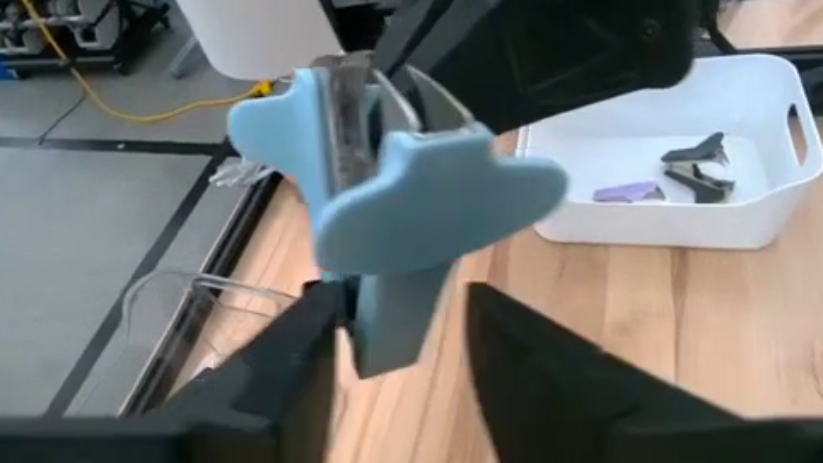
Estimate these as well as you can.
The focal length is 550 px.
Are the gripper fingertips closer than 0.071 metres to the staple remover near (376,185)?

yes

